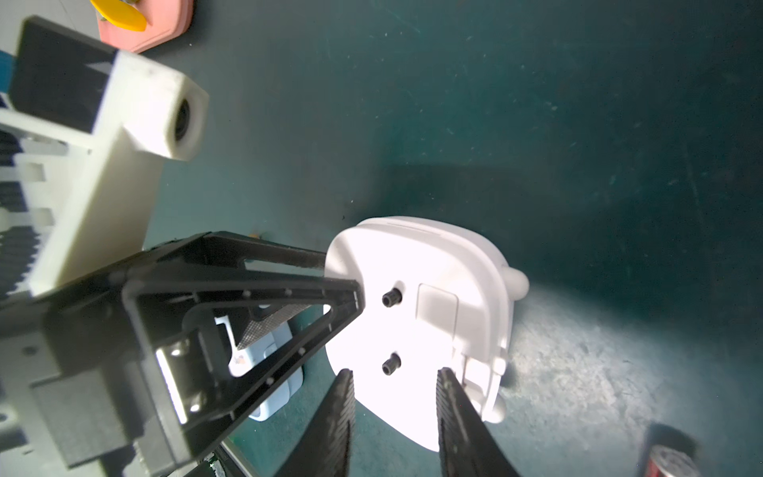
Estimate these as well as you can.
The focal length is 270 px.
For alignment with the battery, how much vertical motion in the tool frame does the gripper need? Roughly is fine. Down by 26 mm.
